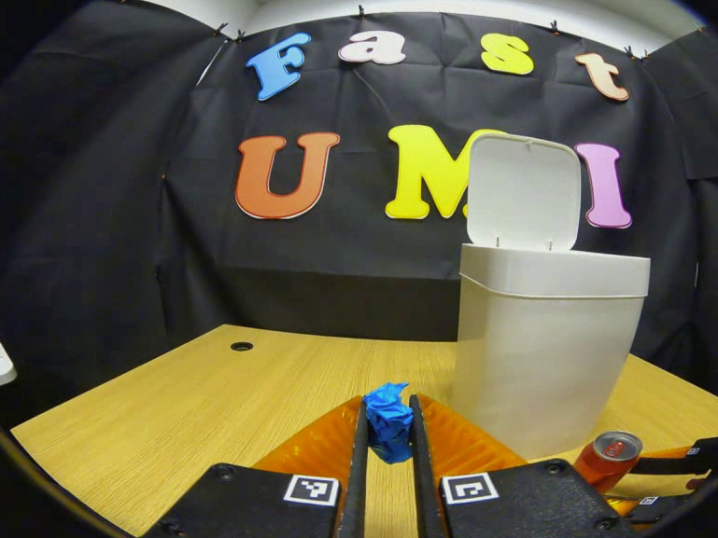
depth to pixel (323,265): 74 cm
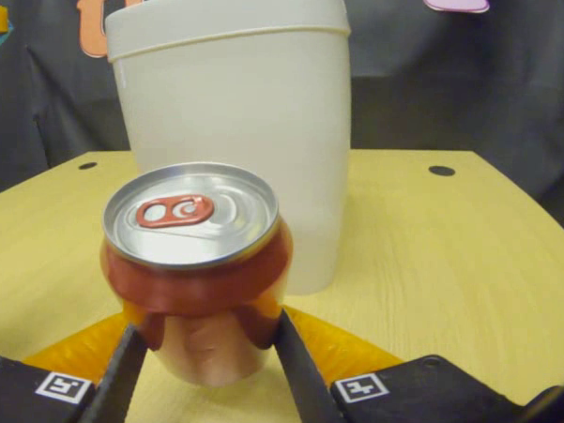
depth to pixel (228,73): 17 cm
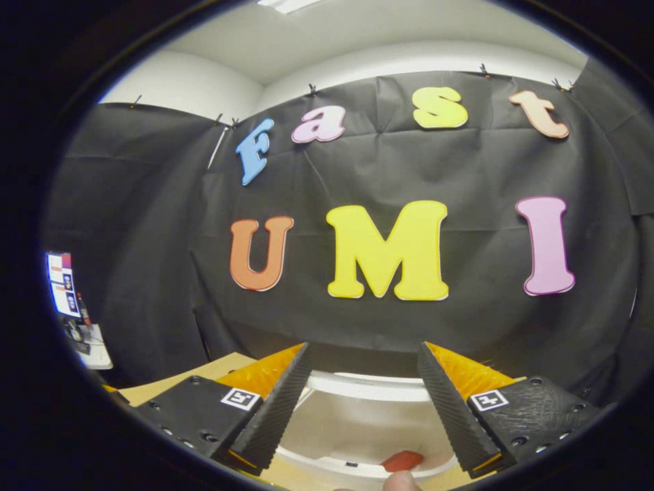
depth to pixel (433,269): 49 cm
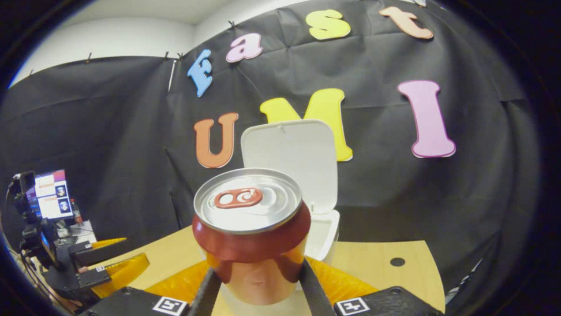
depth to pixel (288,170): 34 cm
